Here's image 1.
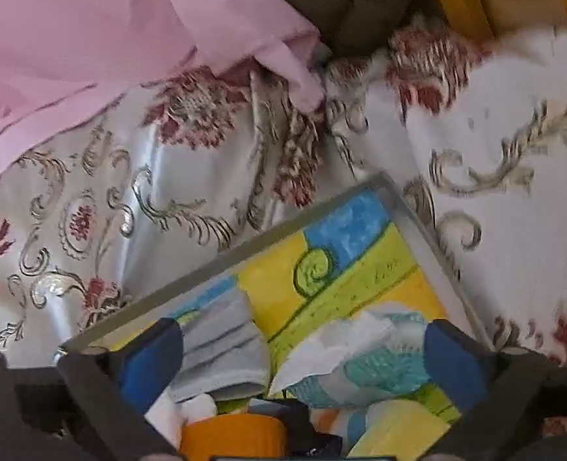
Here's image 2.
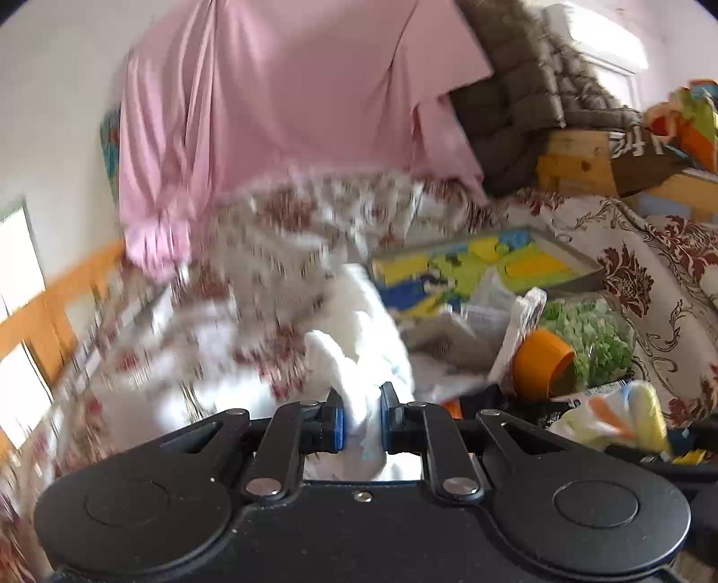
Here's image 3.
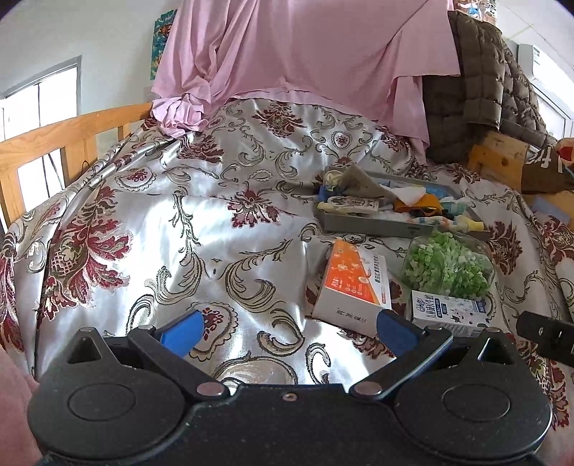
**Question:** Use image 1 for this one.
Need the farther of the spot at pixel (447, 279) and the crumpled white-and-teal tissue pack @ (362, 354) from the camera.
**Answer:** The spot at pixel (447, 279), I'd say.

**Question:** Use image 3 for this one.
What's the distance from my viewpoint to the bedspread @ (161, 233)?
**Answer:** Its depth is about 11.8 inches.

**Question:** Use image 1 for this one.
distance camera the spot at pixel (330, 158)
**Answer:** Close to 19.2 inches.

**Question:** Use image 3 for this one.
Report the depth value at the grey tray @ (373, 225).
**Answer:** It's 18.3 inches away.

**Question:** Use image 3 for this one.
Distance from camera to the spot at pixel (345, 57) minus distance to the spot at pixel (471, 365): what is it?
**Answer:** Depth difference is 34.3 inches.

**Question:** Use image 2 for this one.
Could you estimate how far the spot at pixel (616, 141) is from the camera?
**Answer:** The spot at pixel (616, 141) sits about 20.4 inches away.

